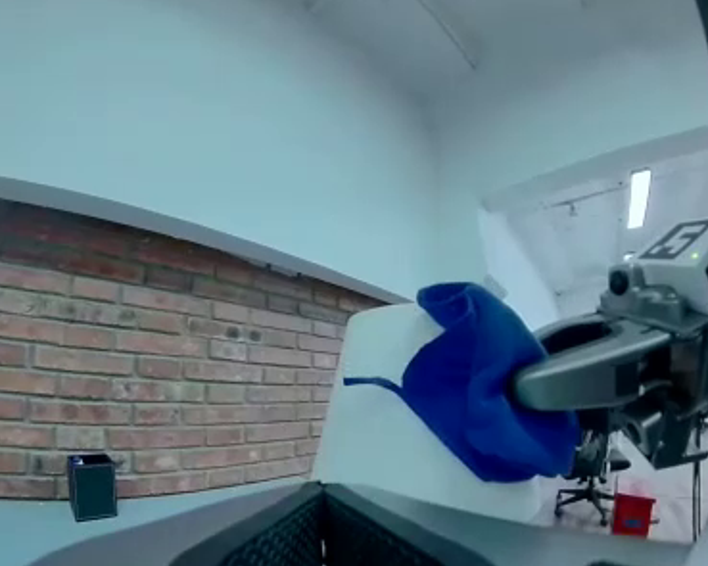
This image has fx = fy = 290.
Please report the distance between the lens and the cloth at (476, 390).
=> 153 mm
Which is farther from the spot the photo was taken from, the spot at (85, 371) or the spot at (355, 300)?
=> the spot at (355, 300)
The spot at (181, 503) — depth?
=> 485 mm
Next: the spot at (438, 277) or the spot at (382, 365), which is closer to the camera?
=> the spot at (382, 365)
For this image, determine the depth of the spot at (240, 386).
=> 756 mm
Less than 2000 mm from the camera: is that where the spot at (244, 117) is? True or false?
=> true
